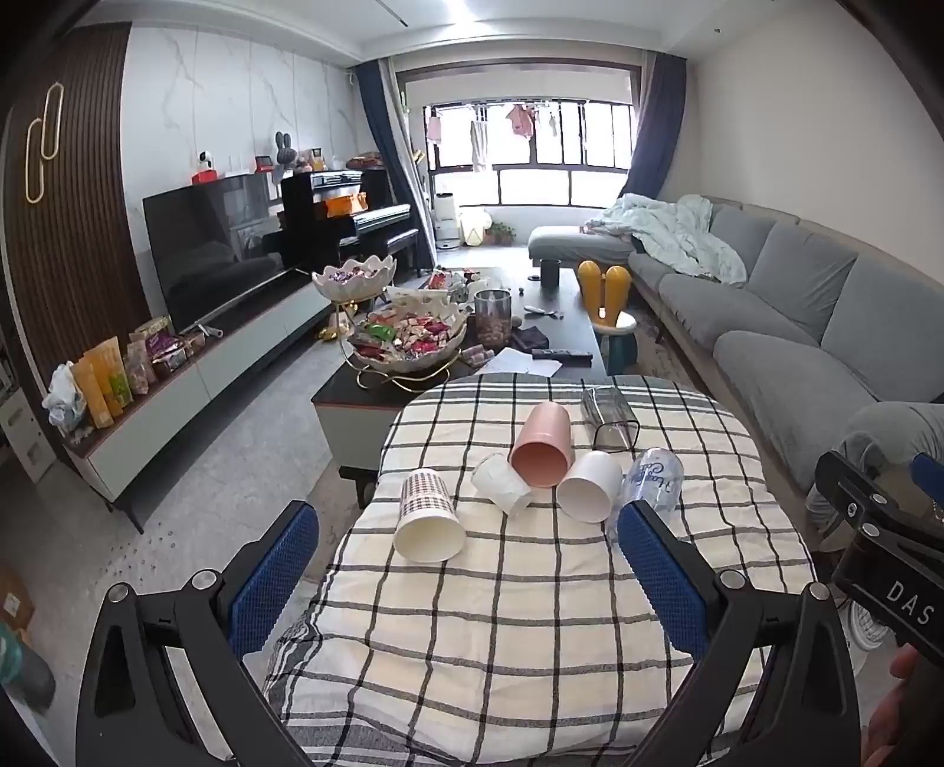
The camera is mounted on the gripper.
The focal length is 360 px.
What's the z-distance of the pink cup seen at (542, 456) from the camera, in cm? roughly 42.9 centimetres
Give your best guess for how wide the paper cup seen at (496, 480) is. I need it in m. roughly 0.045 metres
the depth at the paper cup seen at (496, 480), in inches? roughly 16.1 inches
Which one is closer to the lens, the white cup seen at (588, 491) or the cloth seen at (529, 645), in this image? the cloth
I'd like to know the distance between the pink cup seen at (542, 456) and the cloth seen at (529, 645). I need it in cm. roughly 22.3 centimetres
